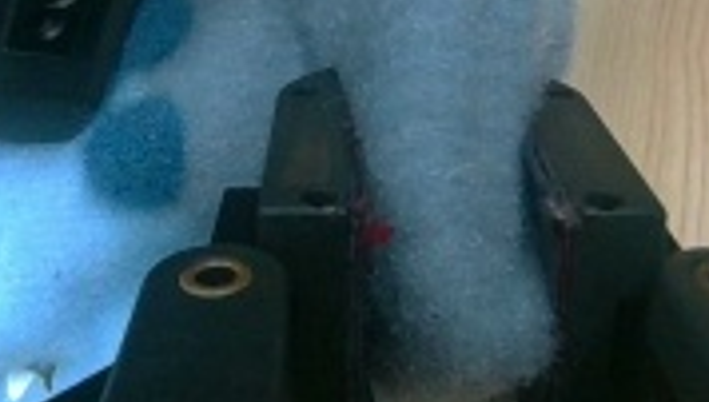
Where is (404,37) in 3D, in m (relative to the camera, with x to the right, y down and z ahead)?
(0.005, -0.017, 0.089)

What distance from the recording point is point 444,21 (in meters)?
0.09

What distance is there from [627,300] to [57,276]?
6.9cm

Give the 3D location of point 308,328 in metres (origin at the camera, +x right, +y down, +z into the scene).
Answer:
(-0.004, 0.010, 0.071)

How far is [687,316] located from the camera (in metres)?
0.07

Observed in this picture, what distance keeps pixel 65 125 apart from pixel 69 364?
0.03 metres

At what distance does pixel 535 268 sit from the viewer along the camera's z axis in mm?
78

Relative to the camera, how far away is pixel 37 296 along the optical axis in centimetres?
10.9

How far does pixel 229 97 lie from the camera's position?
0.310 ft

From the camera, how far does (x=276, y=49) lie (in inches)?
3.79

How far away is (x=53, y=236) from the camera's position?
11.1 cm

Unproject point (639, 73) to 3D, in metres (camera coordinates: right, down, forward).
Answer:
(0.076, -0.034, 0.229)

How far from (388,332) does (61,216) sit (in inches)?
2.05

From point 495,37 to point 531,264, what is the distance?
25 mm

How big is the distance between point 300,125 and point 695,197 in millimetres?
159

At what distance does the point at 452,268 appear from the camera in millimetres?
77

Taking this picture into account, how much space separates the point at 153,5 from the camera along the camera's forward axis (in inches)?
3.81
